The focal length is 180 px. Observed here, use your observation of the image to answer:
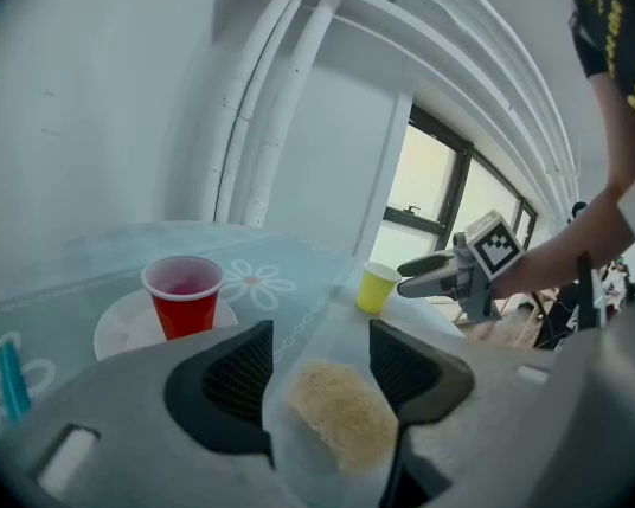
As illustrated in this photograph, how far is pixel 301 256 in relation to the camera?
498mm

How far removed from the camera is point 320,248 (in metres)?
0.620

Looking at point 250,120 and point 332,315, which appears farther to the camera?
point 250,120

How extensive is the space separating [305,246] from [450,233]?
1634mm

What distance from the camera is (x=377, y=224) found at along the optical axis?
1.003 metres

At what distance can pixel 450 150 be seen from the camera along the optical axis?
4.130ft

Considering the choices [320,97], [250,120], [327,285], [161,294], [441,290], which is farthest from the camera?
[320,97]

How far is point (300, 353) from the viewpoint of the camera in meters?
0.198

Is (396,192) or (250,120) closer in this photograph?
(250,120)

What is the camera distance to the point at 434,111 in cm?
100.3

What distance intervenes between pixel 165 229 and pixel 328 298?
449mm

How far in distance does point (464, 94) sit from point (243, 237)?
1760mm

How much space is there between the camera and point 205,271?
0.551 ft

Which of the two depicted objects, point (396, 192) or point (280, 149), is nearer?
point (280, 149)

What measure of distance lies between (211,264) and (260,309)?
0.108 m

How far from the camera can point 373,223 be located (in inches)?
39.24

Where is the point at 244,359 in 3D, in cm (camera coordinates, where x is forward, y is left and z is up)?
(6.8, 3.1, -4.5)

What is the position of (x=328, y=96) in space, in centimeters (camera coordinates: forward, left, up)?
(70.0, -5.2, 78.9)

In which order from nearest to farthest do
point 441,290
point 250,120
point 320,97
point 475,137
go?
point 441,290
point 250,120
point 320,97
point 475,137

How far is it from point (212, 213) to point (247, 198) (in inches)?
5.71

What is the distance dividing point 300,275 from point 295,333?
171 mm

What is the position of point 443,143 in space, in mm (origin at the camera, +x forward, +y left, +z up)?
(1194, -1118, 955)

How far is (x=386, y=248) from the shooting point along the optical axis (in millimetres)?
1473
